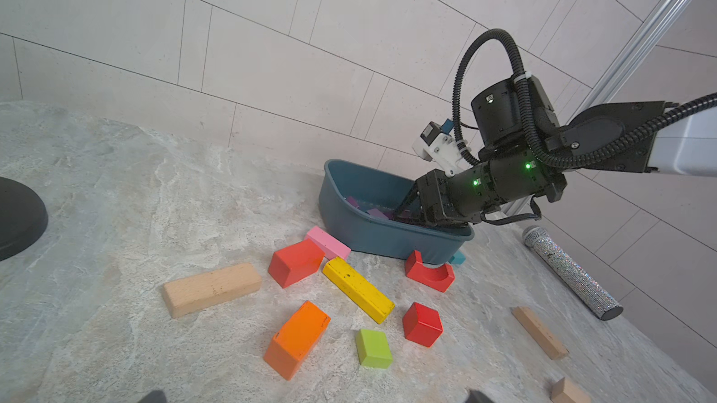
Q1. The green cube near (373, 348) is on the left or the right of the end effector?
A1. Going by the photo, right.

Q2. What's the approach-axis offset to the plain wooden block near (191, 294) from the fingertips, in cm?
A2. Roughly 16.1cm.

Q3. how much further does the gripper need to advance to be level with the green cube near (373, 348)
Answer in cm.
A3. Around 15.9cm to go.

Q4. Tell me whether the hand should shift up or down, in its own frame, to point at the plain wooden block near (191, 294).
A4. Go down.

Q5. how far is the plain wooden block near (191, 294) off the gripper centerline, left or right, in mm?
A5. Estimate: 118mm to the left.

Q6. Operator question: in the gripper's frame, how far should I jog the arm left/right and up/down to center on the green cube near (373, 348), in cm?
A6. Move 5.4cm to the right and 15.8cm down.

